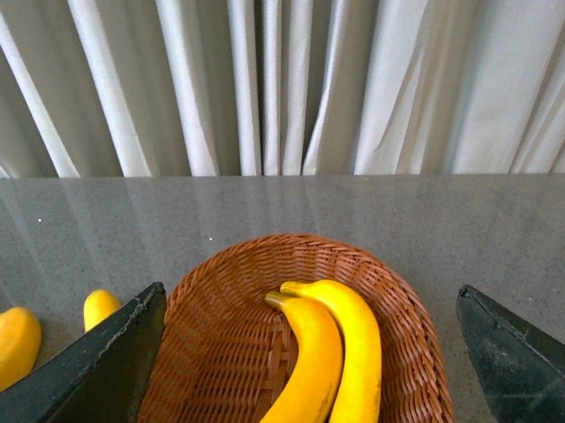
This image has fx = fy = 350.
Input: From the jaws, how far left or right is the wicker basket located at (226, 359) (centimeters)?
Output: Just about 6.1 centimeters to the left.
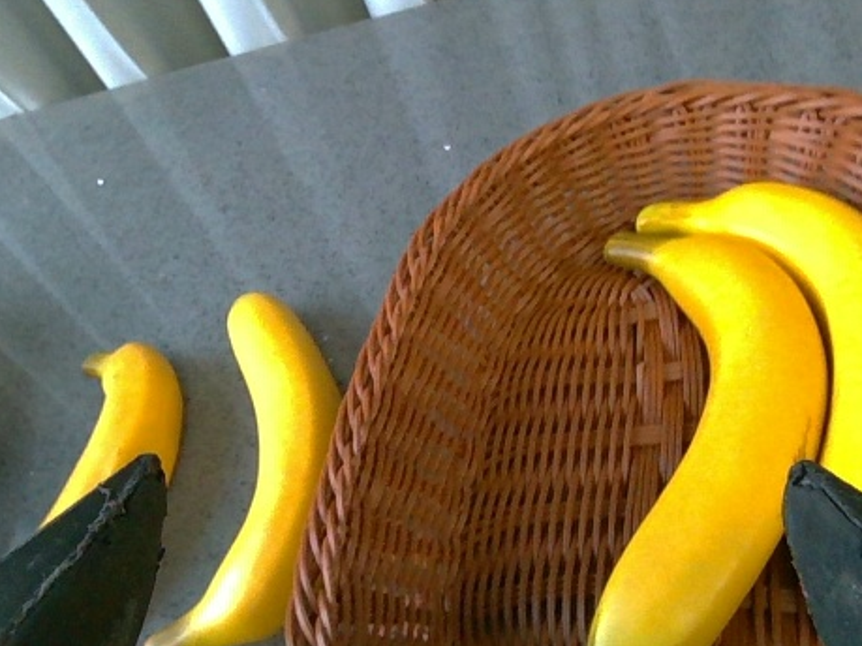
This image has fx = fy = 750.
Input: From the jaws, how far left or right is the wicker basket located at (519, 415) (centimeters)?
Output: Just about 3.7 centimeters to the right.
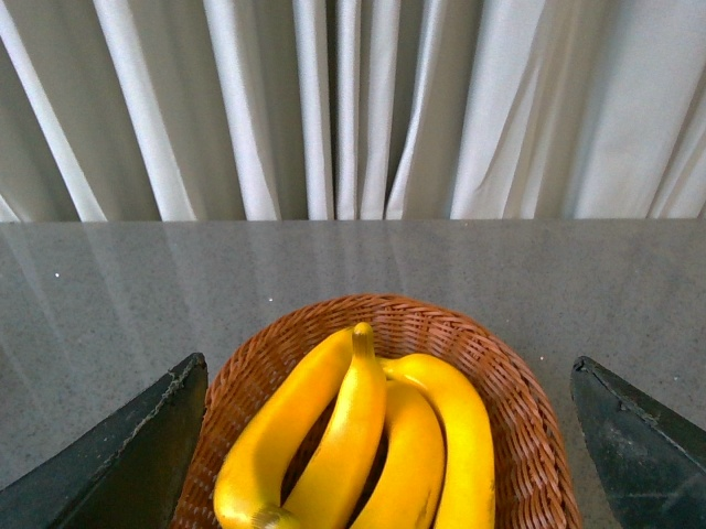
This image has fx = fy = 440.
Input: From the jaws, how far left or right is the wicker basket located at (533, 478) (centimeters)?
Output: Just about 10.1 centimeters to the right.
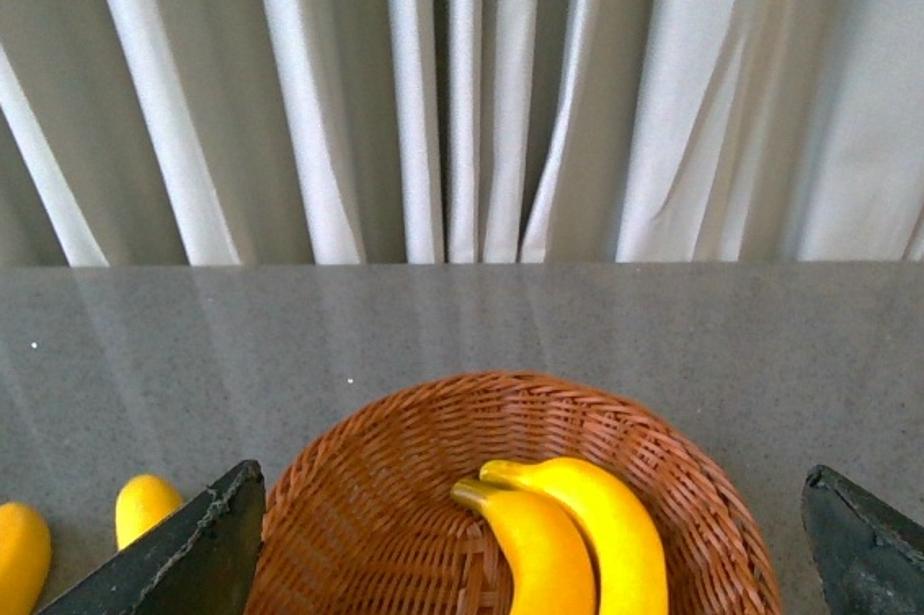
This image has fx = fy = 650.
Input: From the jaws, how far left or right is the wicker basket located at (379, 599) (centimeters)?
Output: Just about 6.0 centimeters to the left.
